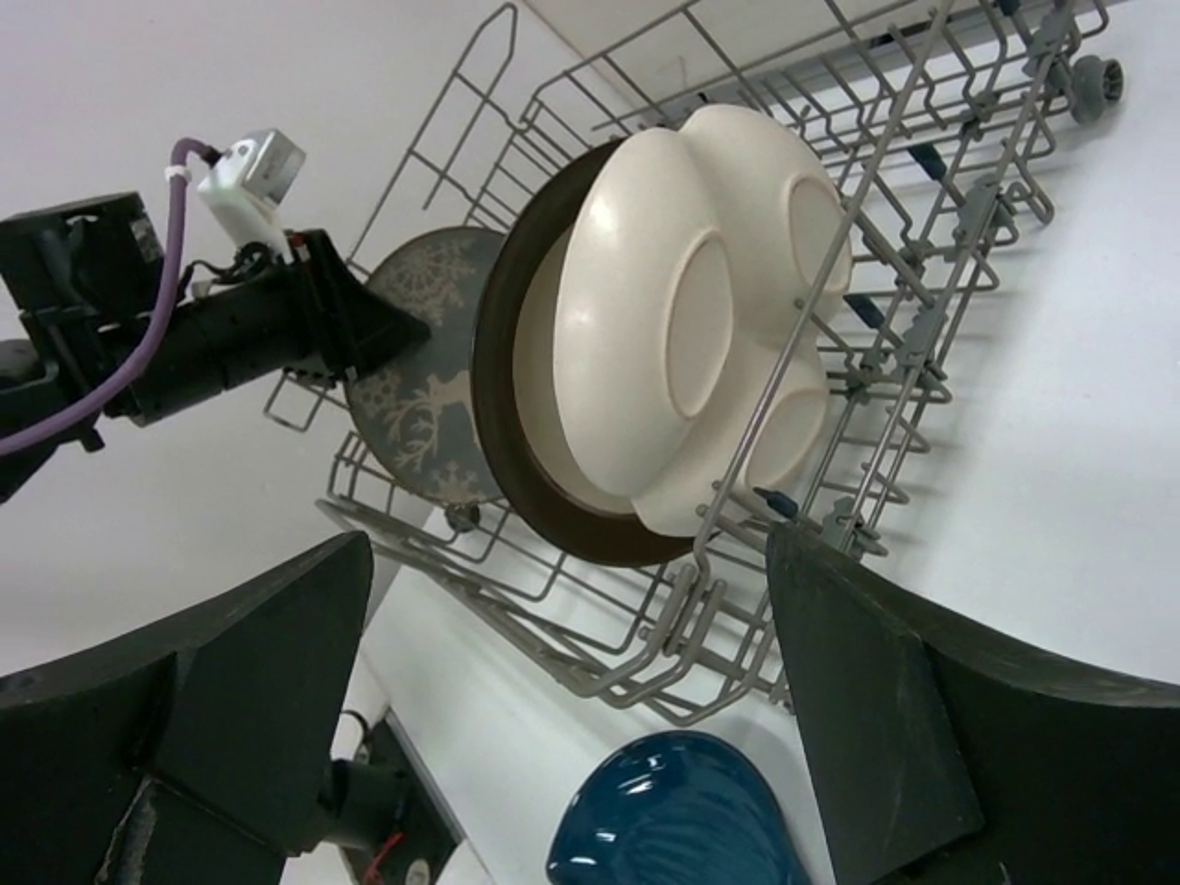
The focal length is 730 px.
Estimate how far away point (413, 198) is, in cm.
81.2
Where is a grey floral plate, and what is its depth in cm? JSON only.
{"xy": [428, 395], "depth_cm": 51.8}
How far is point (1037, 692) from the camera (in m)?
0.06
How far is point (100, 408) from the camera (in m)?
0.38
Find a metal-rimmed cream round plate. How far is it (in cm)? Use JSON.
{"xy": [502, 421], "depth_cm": 33.2}
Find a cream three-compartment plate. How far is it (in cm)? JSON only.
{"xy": [705, 314], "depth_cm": 30.3}
